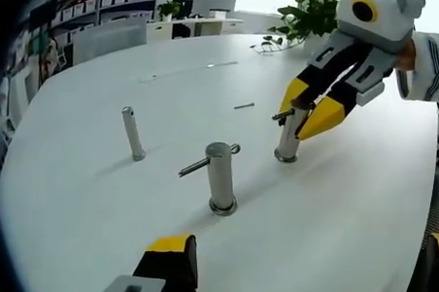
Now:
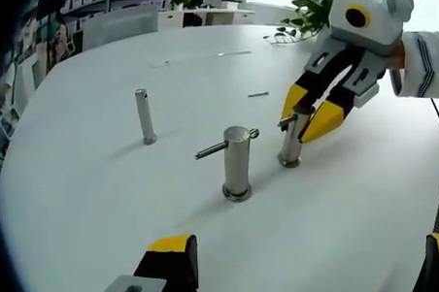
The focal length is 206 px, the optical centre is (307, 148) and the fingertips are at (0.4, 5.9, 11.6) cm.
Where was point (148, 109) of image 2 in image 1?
[135, 127]
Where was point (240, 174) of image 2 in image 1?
[225, 188]
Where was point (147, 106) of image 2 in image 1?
[134, 123]
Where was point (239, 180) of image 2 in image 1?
[225, 195]
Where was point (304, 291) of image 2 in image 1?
out of view
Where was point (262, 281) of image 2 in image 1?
out of view
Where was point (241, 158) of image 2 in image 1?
[224, 173]
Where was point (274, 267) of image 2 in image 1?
[265, 277]
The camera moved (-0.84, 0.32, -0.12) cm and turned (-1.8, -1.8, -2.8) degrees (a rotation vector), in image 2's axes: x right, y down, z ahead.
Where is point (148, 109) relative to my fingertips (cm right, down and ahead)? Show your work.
Same point in image 1: (135, 127)
Lens distortion: too large to triangulate
Estimated depth ≈ 16.7 cm
Right of the camera ≈ -16.9 cm
Down from the camera ≈ -4.2 cm
Offset = (right, down, depth) - fingertips = (-16.9, -4.2, 16.7) - (0.4, 5.9, 11.6) = (-17.3, -10.1, 5.1) cm
Between the fingers? no
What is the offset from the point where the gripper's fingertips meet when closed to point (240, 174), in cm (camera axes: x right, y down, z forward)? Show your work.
Same point in image 1: (225, 188)
Lens distortion: small
Without the rotation = (225, 188) rotated by (1.8, 1.8, 2.8) degrees = (231, 177)
Parallax in x = 231 - 240 = -9 px, too small to triangulate
Estimated depth ≈ 15.4 cm
Right of the camera ≈ -5.3 cm
Down from the camera ≈ 2.0 cm
Offset = (right, down, depth) - fingertips = (-5.3, 2.0, 15.4) - (0.4, 5.9, 11.6) = (-5.7, -3.9, 3.8) cm
Between the fingers? no
